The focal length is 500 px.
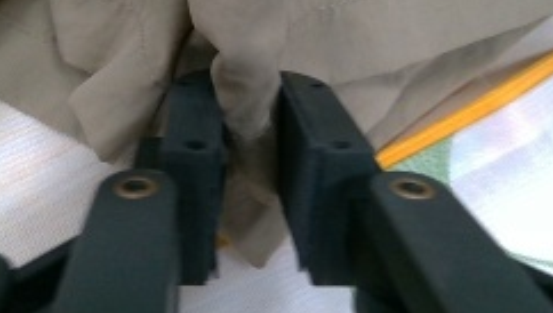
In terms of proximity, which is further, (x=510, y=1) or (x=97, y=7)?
(x=510, y=1)

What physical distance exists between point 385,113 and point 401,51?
0.015 meters

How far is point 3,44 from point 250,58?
61 mm

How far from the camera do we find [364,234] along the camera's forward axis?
0.072 m

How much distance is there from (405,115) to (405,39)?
19 millimetres

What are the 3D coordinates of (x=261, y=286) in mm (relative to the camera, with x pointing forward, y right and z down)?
(116, -4, 29)

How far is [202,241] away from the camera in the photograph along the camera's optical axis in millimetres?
73

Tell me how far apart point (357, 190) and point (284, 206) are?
18 mm

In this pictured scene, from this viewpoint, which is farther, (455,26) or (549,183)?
(549,183)

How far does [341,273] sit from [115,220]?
0.126 feet

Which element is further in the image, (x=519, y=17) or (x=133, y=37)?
(x=519, y=17)

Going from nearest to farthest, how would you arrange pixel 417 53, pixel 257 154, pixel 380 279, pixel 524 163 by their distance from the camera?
pixel 380 279 < pixel 257 154 < pixel 417 53 < pixel 524 163

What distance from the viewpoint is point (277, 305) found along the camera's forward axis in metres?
0.116

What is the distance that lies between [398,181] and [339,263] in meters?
0.018

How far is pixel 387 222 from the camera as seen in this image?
0.064 m

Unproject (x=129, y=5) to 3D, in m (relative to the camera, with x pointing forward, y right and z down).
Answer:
(0.093, -0.029, -0.030)

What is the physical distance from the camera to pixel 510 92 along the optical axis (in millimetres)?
146

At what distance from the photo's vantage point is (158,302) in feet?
0.161

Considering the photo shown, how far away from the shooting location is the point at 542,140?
0.145m

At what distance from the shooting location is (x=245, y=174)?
3.72 inches

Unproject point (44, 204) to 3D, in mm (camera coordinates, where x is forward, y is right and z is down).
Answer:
(109, -53, 11)

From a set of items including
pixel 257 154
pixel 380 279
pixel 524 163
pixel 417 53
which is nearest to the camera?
pixel 380 279

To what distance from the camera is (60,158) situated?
11.1 cm
